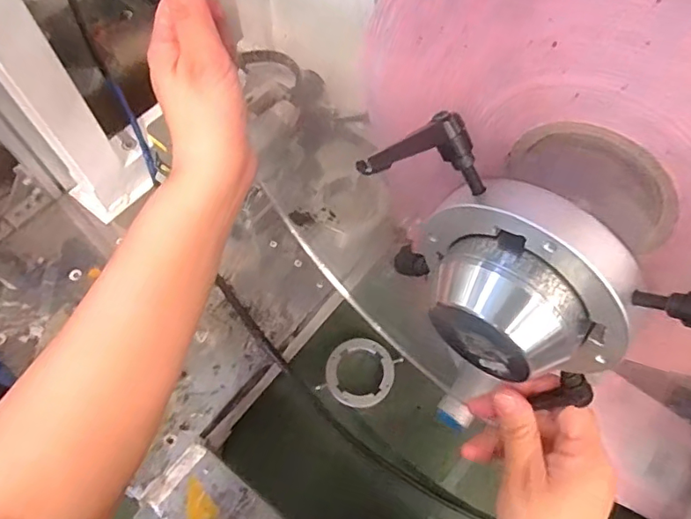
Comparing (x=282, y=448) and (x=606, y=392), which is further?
(x=282, y=448)

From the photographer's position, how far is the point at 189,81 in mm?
289

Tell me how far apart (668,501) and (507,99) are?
51.5 centimetres

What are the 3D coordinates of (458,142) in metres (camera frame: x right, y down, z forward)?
(0.046, -0.047, 0.208)

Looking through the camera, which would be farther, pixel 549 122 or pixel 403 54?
pixel 403 54

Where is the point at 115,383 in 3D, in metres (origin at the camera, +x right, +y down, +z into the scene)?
(-0.121, 0.066, 0.283)

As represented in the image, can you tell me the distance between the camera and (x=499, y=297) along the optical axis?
0.23 metres

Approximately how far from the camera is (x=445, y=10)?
24.7 centimetres

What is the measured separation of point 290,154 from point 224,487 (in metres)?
0.42

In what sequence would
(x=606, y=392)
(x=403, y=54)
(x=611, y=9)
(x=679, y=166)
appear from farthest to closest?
(x=606, y=392) > (x=403, y=54) > (x=679, y=166) > (x=611, y=9)

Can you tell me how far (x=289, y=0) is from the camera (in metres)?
0.71

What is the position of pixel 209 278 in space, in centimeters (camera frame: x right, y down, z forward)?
(-8.1, 1.1, 31.6)

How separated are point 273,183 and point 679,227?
0.54m

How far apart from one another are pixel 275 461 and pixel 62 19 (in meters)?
0.87

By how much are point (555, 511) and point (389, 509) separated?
1.736 feet

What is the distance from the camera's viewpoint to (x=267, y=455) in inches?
31.21

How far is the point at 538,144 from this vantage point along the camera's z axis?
272mm

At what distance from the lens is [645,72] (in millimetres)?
204

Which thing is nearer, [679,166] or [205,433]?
[679,166]

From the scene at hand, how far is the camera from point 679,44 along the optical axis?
0.19m

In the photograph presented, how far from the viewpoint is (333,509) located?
0.76 m

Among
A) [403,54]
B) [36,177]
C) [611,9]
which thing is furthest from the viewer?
[36,177]

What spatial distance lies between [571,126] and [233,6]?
2.180ft
